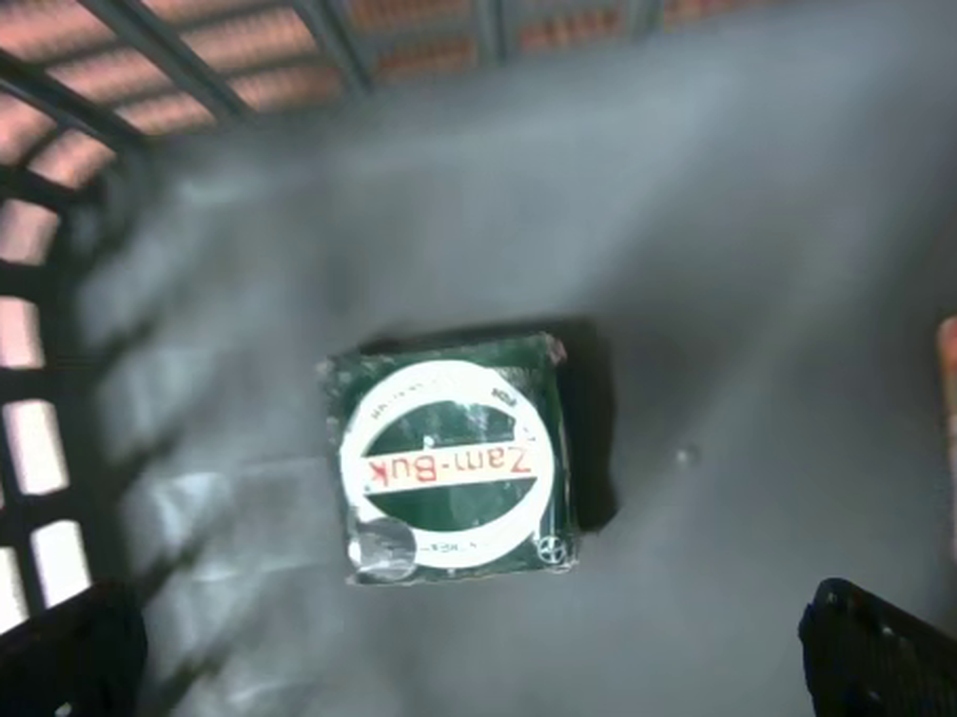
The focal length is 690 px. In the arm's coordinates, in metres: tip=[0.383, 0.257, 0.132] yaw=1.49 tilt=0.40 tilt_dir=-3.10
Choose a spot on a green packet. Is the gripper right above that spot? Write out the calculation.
Green packet: pixel (445, 420)
Going straight down, the gripper lands at: (479, 491)
Gap right in the image ≈ -0.010 m
Gap up in the image ≈ 0.018 m
Image right, in the arm's axes = (cos(yaw), sin(yaw)) = (cos(1.49), sin(1.49)) = (0.081, 0.997)
Image up, in the arm's axes = (-sin(yaw), cos(yaw)) = (-0.997, 0.081)
Move = gap right × image right + gap up × image up = -0.010 × (0.081, 0.997) + 0.018 × (-0.997, 0.081) = (-0.019, -0.009) m
Goal = tip + move = (0.383, 0.257) + (-0.019, -0.009) = (0.364, 0.248) m
Distance to move = √((-0.019)² + (-0.009)²) = 0.021 m
Lined up (within 0.02 m)? 0.021 ≥ 0.02, so no
